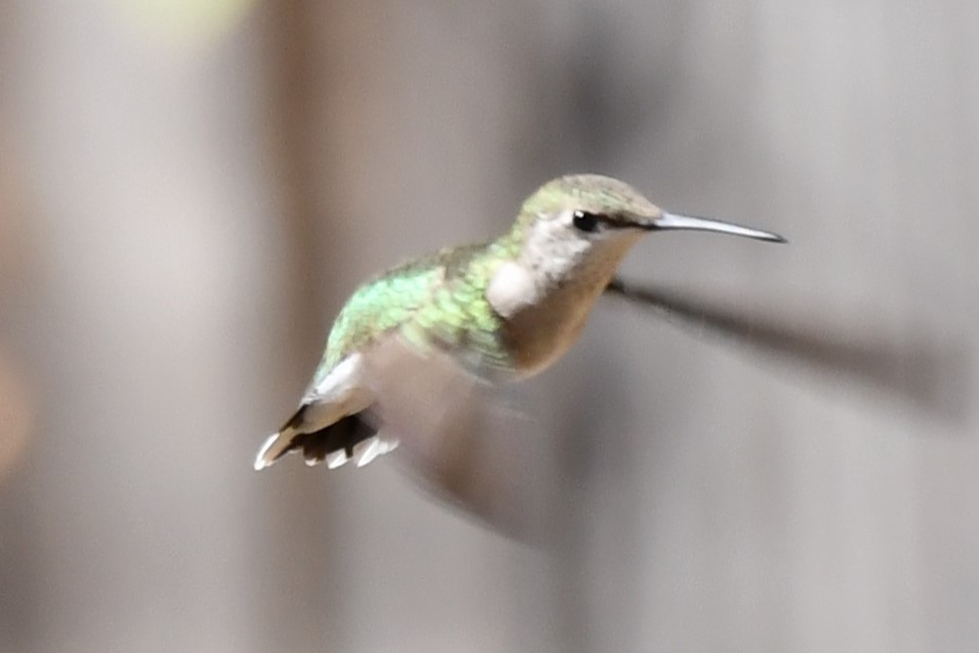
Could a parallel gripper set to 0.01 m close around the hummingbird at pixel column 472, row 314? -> no
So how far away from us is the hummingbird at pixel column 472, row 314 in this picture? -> about 0.205 m
